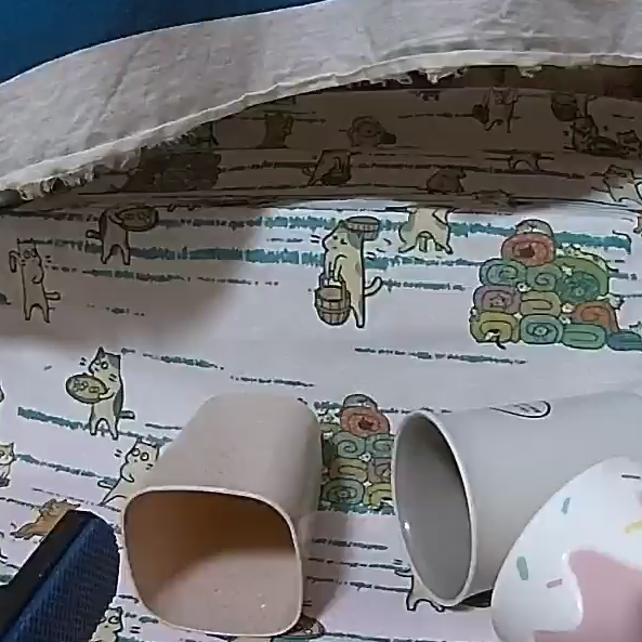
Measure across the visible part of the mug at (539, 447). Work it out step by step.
Real size ≈ 12.4 cm
Endpoints: (400, 531), (632, 393)
Size in the image = √((632 - 400)² + (531 - 393)²) = 270 px
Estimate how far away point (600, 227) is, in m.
0.315
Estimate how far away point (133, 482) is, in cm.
35.1
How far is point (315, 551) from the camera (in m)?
0.301
